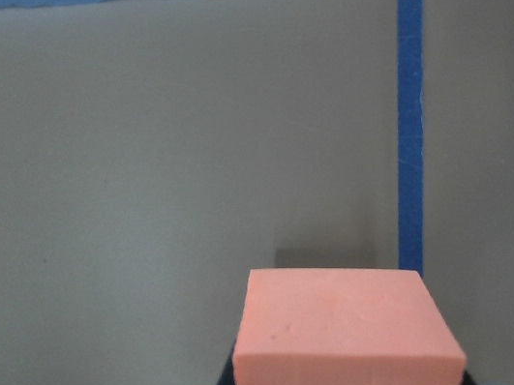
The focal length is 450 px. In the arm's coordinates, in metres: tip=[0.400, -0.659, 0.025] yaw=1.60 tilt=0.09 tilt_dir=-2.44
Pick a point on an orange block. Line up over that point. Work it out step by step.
Orange block: pixel (341, 347)
Where the gripper would land: (336, 358)
Error right in the image ≈ 0.001 m
Error up in the image ≈ 0.017 m
Image right, in the arm's axes = (cos(yaw), sin(yaw)) = (cos(1.60), sin(1.60)) = (-0.029, 1.000)
Image up, in the arm's axes = (-sin(yaw), cos(yaw)) = (-1.000, -0.029)
Move = error right * image right + error up * image up = 0.001 * (-0.029, 1.000) + 0.017 * (-1.000, -0.029) = (-0.017, 0.001) m
New position = tip + move = (0.400, -0.659) + (-0.017, 0.001) = (0.383, -0.658) m
Distance to move = sqrt((-0.017)^2 + 0.001^2) = 0.017 m
Lined up to begin with (within 0.02 m)? 0.017 < 0.02, so yes
